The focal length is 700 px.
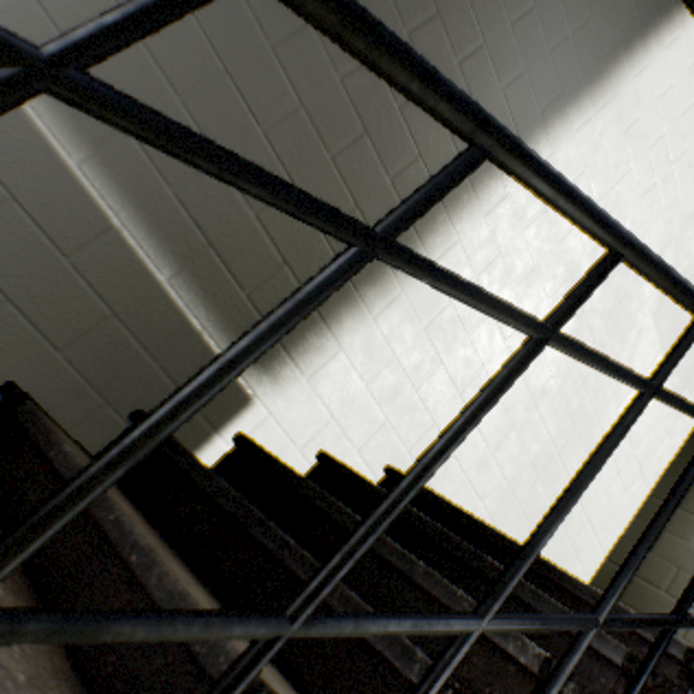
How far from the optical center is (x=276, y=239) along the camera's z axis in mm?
2359

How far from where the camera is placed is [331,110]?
7.66ft

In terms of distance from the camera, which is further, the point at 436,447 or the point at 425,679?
the point at 425,679

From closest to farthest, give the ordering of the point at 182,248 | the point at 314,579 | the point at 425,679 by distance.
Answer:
the point at 314,579 → the point at 425,679 → the point at 182,248

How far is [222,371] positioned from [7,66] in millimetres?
307

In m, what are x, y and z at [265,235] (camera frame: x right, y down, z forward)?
(-0.24, -0.37, 2.33)

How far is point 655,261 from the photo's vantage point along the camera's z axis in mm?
1074

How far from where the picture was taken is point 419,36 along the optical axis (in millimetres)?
2438

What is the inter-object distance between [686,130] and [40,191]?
318cm

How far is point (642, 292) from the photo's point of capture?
12.0 ft

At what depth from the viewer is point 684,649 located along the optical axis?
1.83 m

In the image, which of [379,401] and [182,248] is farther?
[379,401]

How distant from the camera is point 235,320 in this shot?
7.75 feet

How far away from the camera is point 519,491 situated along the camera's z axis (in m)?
3.46

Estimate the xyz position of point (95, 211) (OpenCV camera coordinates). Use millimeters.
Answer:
(-659, -381, 2045)

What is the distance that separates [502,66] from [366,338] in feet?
4.03

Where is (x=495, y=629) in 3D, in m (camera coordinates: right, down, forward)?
(0.23, 0.42, 1.08)

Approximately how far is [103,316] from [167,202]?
36 centimetres

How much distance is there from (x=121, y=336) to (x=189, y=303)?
8.2 inches

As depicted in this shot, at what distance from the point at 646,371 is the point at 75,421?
3017mm

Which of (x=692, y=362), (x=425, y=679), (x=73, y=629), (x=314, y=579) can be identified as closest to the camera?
(x=73, y=629)

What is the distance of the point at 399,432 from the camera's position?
2893 mm

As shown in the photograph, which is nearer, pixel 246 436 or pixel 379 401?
pixel 246 436
